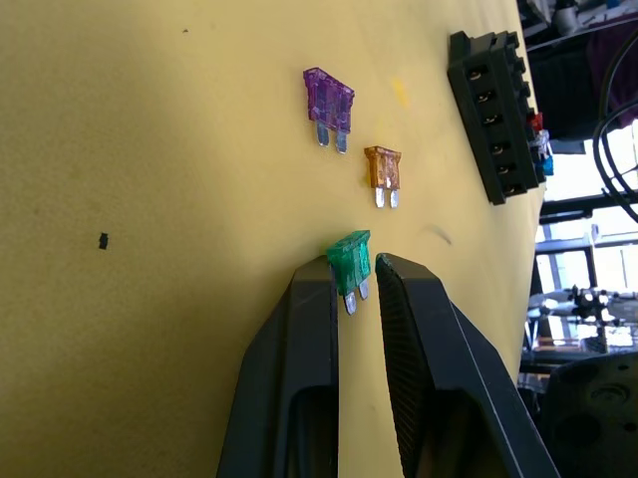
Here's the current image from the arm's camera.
Input: Let me know whether the fuse box seen at 493,119 is farther from the camera than 10 cm.
Output: yes
Input: Let me know whether the green fuse seen at 350,262 is farther from the camera than 6 cm.
Output: yes
Input: Let me know whether the purple fuse seen at 330,99 is farther from the camera than 5.4 cm.
Output: yes
